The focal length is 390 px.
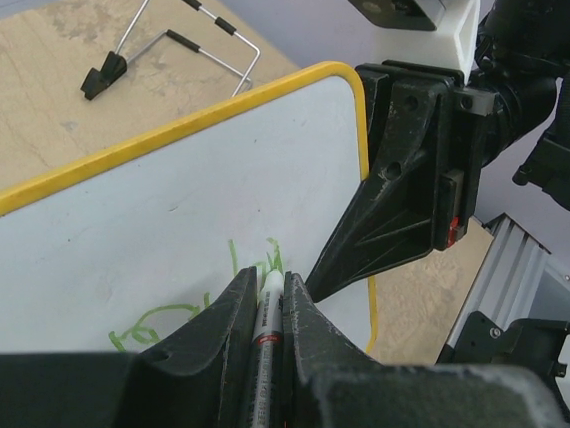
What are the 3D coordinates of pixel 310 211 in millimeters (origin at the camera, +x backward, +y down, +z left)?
(-185, -1, -12)

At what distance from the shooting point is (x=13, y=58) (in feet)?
1.583

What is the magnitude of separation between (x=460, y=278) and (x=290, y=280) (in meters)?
0.489

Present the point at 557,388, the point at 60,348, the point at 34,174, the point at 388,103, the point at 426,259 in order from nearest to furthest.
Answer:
the point at 60,348
the point at 388,103
the point at 557,388
the point at 34,174
the point at 426,259

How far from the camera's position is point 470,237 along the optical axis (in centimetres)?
59.4

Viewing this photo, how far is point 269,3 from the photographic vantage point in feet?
2.127

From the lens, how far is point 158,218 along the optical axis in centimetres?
13.8

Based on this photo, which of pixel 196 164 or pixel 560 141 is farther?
pixel 560 141

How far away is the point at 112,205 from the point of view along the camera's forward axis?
127 mm

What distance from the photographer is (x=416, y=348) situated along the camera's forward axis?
1.568 ft

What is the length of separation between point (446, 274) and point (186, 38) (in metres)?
0.512

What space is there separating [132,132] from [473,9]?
0.415m

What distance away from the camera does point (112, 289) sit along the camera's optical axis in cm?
13.6

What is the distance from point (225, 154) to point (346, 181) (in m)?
0.070

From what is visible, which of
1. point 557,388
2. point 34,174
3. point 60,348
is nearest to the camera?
point 60,348

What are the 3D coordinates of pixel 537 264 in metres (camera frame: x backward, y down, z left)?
(-0.603, 0.080, -0.399)

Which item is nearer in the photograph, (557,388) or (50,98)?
(557,388)

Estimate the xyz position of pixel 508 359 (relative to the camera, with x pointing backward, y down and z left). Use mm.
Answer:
(-370, 141, -216)

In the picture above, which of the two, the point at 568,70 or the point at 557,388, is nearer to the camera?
the point at 568,70

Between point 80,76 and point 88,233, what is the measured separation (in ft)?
1.517

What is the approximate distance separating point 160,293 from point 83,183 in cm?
5.1

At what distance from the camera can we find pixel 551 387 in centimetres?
33.4

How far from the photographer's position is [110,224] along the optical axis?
128mm
